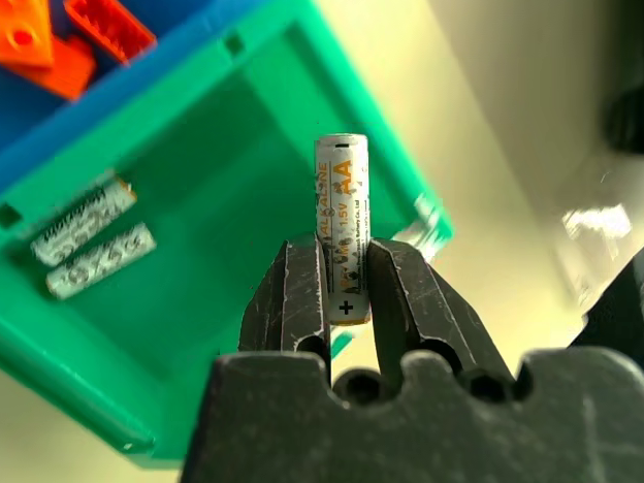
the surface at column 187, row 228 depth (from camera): 0.204 meters.
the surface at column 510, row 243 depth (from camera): 0.287 meters.
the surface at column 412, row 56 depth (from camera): 0.226 meters.
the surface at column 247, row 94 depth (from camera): 0.191 meters.
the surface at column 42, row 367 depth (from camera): 0.151 meters.
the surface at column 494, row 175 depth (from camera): 0.269 meters.
